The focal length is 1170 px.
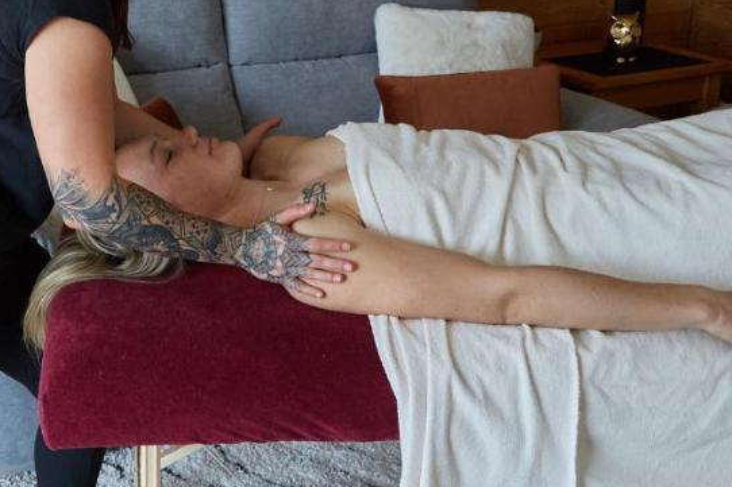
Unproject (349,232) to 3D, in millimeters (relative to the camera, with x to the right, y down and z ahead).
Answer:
(-27, -16, 1685)

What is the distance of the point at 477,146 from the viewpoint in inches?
77.4

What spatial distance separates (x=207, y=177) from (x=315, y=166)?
282 mm

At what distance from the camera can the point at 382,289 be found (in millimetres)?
1621

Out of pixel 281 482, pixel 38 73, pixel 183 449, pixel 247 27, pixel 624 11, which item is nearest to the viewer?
pixel 38 73

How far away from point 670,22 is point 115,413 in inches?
149

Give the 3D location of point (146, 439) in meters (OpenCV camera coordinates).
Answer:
(-0.28, 0.25, 1.49)

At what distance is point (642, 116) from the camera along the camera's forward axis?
3271mm

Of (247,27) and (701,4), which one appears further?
(701,4)

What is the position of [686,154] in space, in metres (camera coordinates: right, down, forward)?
(0.54, -0.16, 2.11)

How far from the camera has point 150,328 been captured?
1547mm

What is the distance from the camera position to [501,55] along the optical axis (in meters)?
3.30

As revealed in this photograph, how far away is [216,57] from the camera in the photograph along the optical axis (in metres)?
3.17

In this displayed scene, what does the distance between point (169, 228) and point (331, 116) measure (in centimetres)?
171

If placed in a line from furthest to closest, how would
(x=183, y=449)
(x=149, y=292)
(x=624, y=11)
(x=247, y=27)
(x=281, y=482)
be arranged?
1. (x=624, y=11)
2. (x=247, y=27)
3. (x=281, y=482)
4. (x=183, y=449)
5. (x=149, y=292)

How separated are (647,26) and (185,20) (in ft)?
7.41

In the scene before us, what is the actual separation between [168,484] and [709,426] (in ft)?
3.80

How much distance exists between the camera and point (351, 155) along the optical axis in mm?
1852

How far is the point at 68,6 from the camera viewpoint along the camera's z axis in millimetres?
1364

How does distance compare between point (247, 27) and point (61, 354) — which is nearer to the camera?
point (61, 354)

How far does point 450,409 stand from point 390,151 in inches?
19.9

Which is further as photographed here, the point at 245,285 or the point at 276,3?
the point at 276,3

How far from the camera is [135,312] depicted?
1.58m
